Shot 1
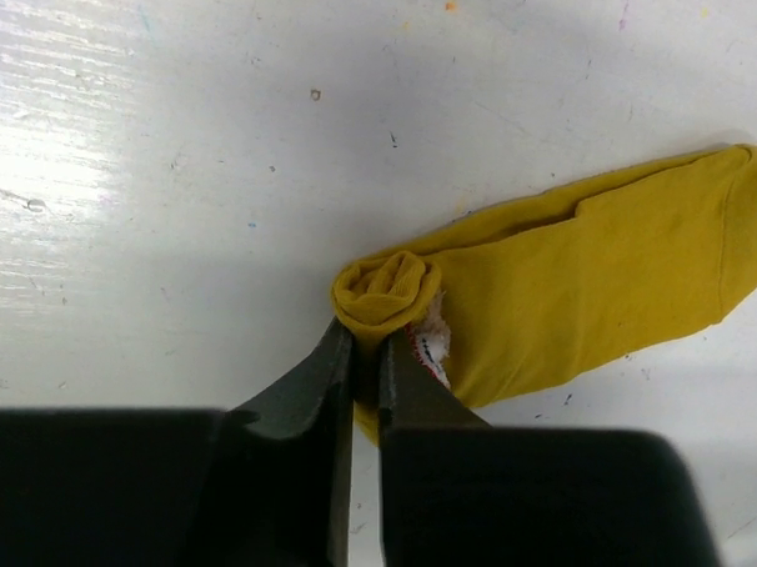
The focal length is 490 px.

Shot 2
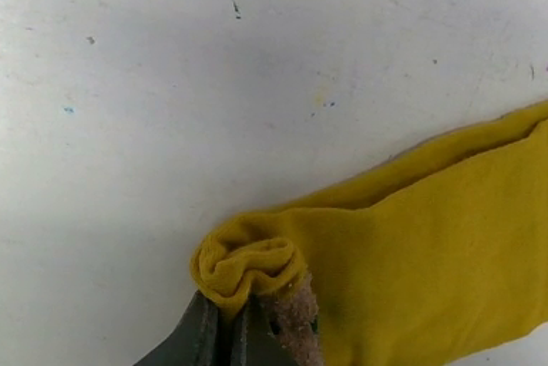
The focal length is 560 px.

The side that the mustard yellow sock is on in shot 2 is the right.
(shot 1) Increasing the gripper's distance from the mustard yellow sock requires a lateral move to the left.
